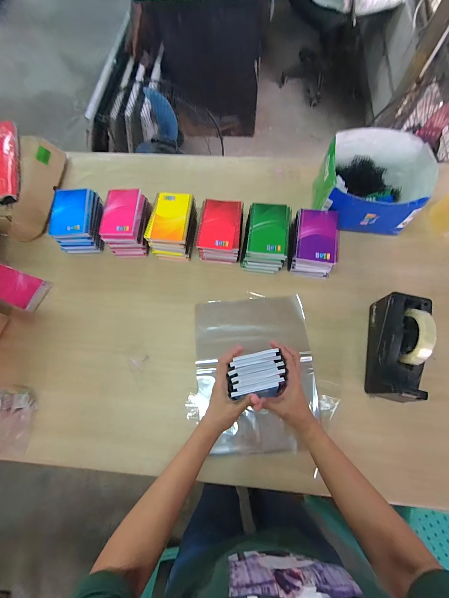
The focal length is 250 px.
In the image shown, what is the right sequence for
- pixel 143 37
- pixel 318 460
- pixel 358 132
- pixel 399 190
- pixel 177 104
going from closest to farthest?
1. pixel 318 460
2. pixel 358 132
3. pixel 399 190
4. pixel 143 37
5. pixel 177 104

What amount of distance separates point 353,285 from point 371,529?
19.38 inches

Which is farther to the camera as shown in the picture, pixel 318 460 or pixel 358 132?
pixel 358 132

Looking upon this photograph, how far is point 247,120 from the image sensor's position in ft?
6.917

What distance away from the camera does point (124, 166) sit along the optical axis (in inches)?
30.26

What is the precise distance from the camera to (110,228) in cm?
61.7

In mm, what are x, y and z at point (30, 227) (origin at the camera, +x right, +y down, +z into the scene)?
(-551, -202, 702)

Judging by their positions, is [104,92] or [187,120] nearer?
[104,92]

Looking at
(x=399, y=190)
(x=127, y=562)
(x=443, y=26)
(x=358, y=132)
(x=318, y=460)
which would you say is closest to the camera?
(x=127, y=562)

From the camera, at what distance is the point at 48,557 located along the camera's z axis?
4.341 feet

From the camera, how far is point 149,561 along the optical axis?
0.326 metres

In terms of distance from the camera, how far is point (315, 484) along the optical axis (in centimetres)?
48.2

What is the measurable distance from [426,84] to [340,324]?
77.73 inches

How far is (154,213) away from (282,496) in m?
0.782

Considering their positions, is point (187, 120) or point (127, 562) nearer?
point (127, 562)

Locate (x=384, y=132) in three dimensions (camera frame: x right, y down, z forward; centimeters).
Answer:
(39.2, -40.9, 60.7)

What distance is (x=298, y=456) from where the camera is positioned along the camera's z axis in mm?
505

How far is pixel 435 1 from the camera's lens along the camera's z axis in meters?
1.673

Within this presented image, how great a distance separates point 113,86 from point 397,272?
2.659 meters

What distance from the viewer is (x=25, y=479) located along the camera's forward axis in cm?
155.7

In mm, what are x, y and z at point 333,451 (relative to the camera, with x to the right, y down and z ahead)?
(180, 252, 408)

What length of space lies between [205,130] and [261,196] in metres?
1.870

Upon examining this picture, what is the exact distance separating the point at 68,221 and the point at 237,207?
1.425 feet
